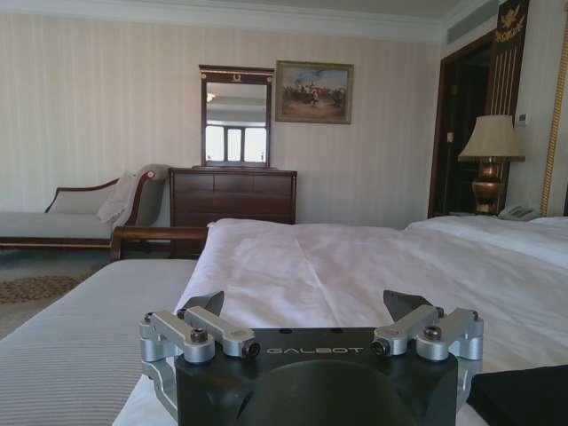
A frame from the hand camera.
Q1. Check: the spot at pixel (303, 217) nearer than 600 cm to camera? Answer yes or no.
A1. yes

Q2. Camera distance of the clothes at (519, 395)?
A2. roughly 42 cm

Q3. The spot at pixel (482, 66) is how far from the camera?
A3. roughly 340 cm

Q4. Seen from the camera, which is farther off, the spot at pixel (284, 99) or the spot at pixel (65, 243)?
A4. the spot at pixel (284, 99)

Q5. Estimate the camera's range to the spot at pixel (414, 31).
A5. roughly 363 cm

